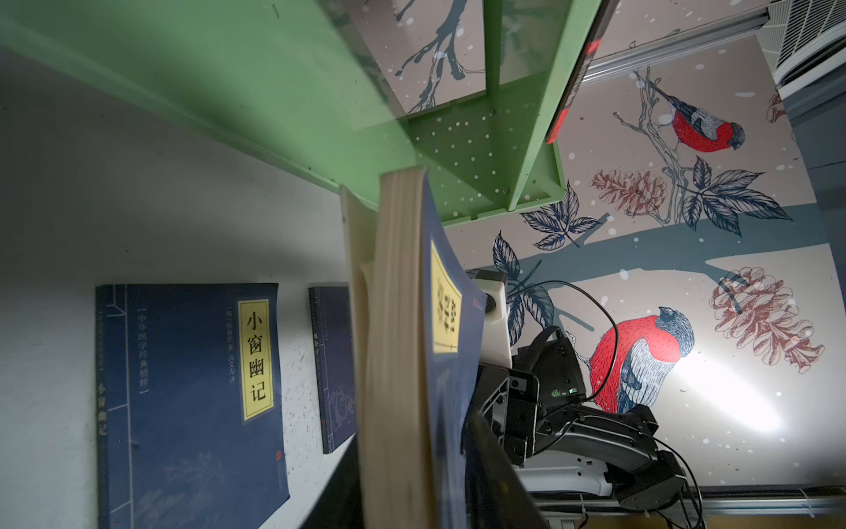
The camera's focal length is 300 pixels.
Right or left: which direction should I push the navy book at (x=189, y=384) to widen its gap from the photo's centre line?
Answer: left
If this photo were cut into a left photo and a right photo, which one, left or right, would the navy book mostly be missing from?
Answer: right
